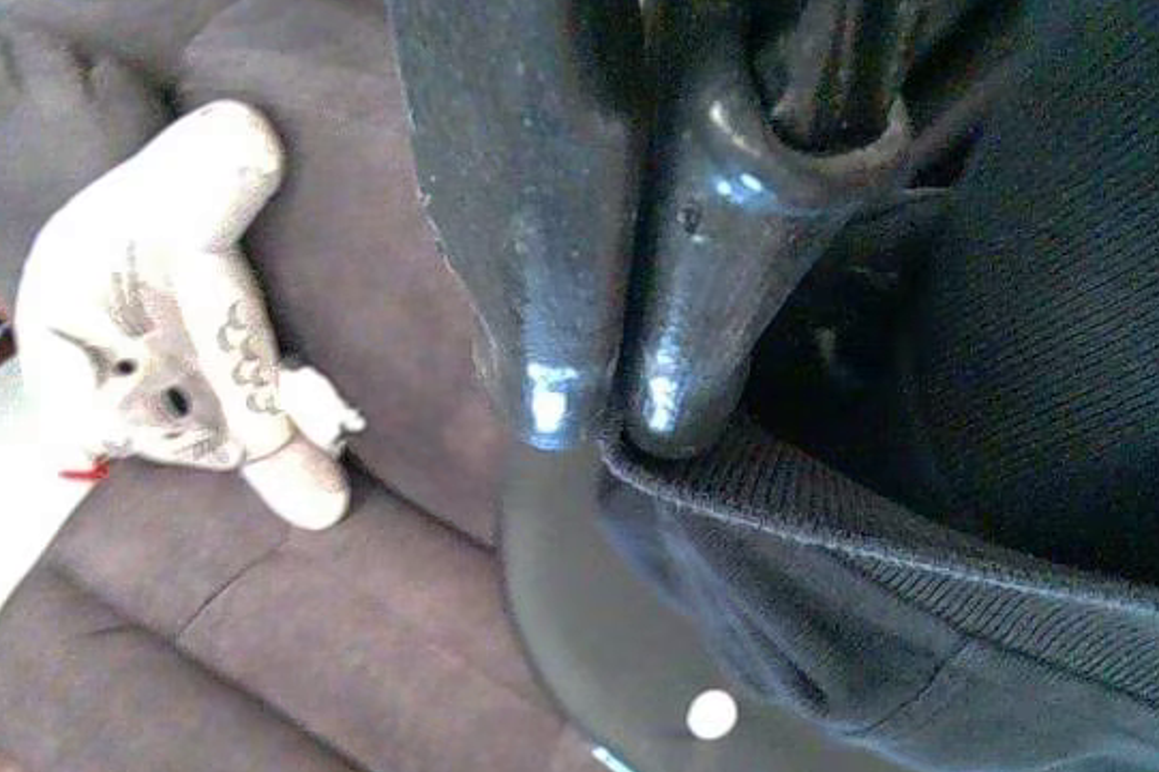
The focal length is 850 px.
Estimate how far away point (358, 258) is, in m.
0.670
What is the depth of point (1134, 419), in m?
0.099
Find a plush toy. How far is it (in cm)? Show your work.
Location: (172, 329)
Endpoints: (22, 388), (268, 315)
Size in the image = sqrt((268 - 22)^2 + (388 - 315)^2) = 257 px
Actual size ≈ 21.4 cm
Depth = focal length * actual size / size in the image = 850 * 21.4 / 257 = 70.8 cm
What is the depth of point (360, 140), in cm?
62.1
